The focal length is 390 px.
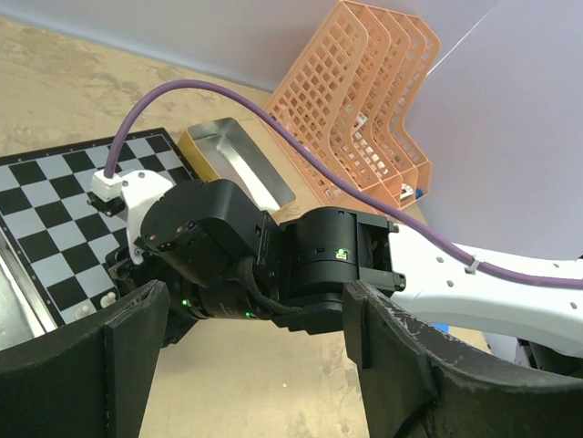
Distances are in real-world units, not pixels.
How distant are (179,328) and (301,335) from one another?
0.861ft

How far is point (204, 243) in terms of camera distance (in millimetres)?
245

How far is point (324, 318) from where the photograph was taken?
254 mm

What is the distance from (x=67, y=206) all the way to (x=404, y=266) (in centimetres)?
40.6

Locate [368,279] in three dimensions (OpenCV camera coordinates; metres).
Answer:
(0.049, 0.039, 0.254)

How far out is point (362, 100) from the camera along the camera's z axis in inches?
30.03

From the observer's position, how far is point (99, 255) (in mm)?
460

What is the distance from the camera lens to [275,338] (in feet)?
1.820

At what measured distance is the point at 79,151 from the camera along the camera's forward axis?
0.518 meters

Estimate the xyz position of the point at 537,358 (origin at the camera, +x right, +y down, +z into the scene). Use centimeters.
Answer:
(22.1, 12.5, 35.3)

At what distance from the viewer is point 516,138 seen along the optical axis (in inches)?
33.64

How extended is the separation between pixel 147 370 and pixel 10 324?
0.363 metres

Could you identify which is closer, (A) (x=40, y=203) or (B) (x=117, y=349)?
(B) (x=117, y=349)

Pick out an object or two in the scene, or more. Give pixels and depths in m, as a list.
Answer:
- metal tray (7,310): 0.390 m

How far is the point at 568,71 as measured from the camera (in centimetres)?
77.8

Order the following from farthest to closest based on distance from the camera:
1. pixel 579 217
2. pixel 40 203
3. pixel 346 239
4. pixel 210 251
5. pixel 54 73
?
pixel 579 217, pixel 54 73, pixel 40 203, pixel 346 239, pixel 210 251

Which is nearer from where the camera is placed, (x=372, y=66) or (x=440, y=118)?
(x=372, y=66)

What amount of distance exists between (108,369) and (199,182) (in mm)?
178
